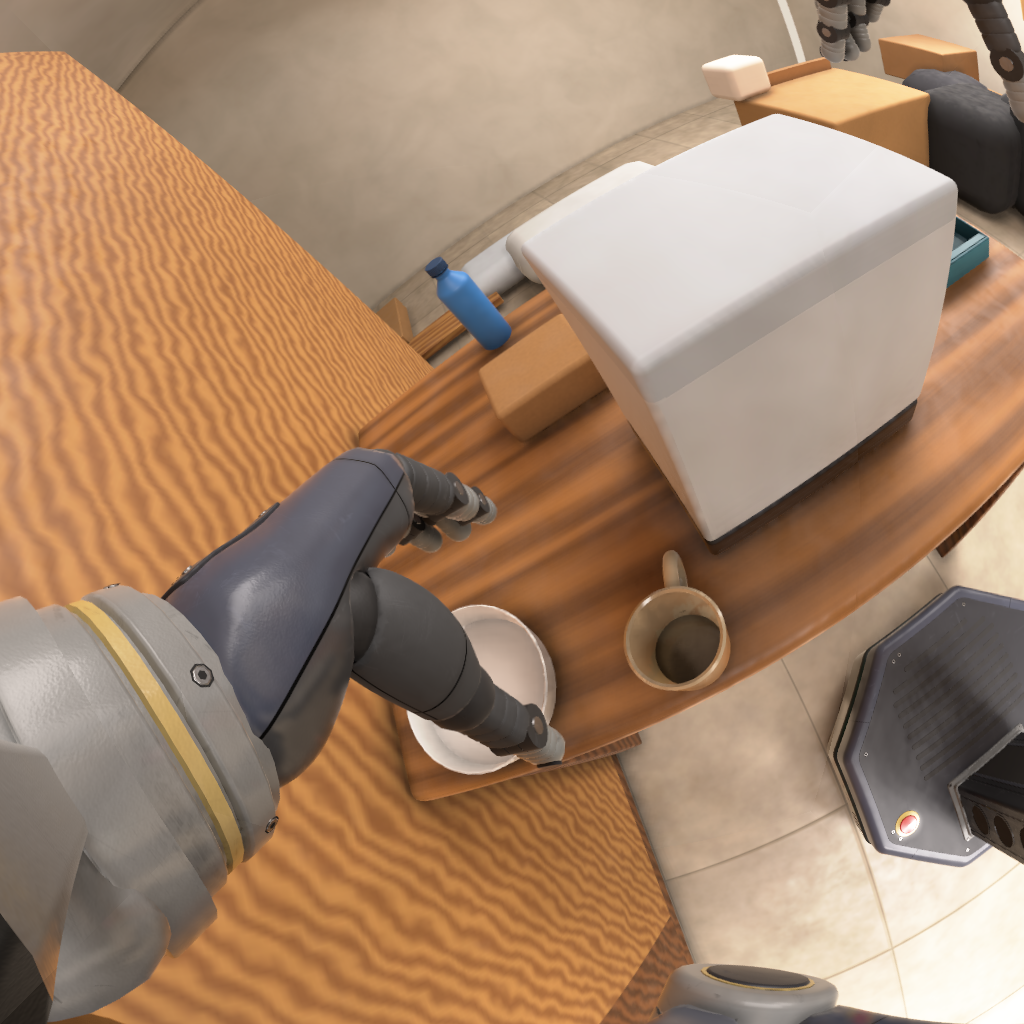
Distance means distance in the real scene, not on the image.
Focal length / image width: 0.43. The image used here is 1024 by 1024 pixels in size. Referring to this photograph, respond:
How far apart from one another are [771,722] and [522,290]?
1.991 metres

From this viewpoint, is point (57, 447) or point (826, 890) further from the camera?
point (826, 890)

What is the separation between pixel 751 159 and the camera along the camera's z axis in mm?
180

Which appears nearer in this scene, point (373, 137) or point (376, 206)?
point (373, 137)

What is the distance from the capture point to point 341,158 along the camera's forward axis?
1.952 m

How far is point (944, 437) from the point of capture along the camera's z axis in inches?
10.09

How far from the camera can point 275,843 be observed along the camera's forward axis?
0.815ft

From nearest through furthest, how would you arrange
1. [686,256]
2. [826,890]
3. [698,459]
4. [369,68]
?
[686,256], [698,459], [826,890], [369,68]

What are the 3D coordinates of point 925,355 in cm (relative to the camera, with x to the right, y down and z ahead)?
(30.2, -11.4, 20.8)

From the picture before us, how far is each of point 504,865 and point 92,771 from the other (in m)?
0.585

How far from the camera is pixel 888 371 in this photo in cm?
21.0

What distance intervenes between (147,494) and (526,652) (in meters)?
0.395

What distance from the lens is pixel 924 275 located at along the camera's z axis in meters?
0.149

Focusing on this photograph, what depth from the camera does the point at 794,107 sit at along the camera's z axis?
868mm

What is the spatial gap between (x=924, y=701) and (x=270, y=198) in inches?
138.33

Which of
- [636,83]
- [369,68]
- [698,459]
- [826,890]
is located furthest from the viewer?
[636,83]

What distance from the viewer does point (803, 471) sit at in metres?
0.276

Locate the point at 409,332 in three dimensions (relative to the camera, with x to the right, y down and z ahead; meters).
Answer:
(-0.568, -0.996, 2.275)

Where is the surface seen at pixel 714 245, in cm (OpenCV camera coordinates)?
(9.5, -12.6, 16.7)

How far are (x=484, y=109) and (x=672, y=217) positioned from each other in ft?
9.589

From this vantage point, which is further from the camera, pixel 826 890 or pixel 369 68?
pixel 369 68

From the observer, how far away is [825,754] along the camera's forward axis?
2.271ft

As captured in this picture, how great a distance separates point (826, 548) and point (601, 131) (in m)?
3.245
